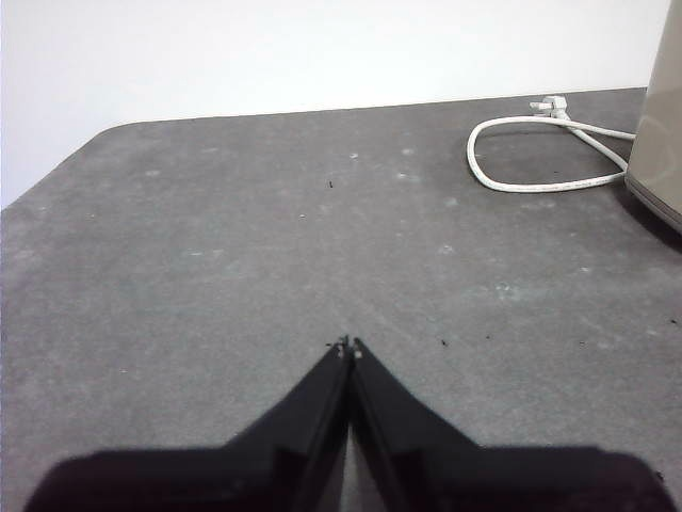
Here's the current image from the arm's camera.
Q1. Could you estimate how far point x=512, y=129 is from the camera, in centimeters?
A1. I'd say 62.3 centimeters.

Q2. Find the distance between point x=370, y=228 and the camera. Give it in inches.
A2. Roughly 17.0 inches from the viewpoint.

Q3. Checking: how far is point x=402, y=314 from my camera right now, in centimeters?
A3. I'd say 33.0 centimeters.

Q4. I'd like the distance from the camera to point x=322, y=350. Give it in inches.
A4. Roughly 12.1 inches from the viewpoint.

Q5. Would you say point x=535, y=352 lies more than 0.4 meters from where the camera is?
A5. no

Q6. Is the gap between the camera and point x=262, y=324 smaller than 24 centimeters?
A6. no

